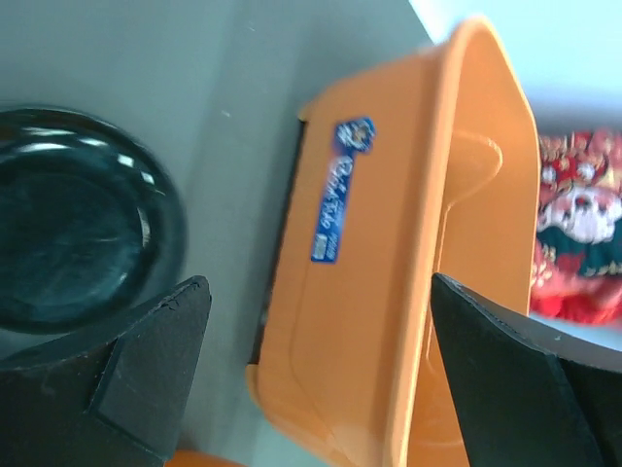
<question>Tell me the move, in the camera's own directions (left/right, up/down, forward/back), that brings the round plate seen at (93,223) to where the bin seen at (422,140) is.
A: 20.7 cm right; 5.5 cm up; 1.8 cm forward
B: 20.7 cm right; 5.5 cm down; 1.8 cm forward
C: 20.7 cm left; 5.5 cm down; 1.8 cm forward
D: 20.7 cm left; 5.5 cm up; 1.8 cm forward</question>
<answer>A</answer>
<question>Which way must the round plate seen at (93,223) move to reach the blue sticker, left or right?
A: right
B: left</question>
<answer>A</answer>
<question>Compared with the round plate seen at (93,223), is the blue sticker down or up in the picture?
A: up
B: down</question>
<answer>A</answer>
<question>If we drive the gripper forward 30 cm, do the fingertips stop short of the point where they'd be even with the blue sticker?
A: Yes
B: No</question>
<answer>B</answer>
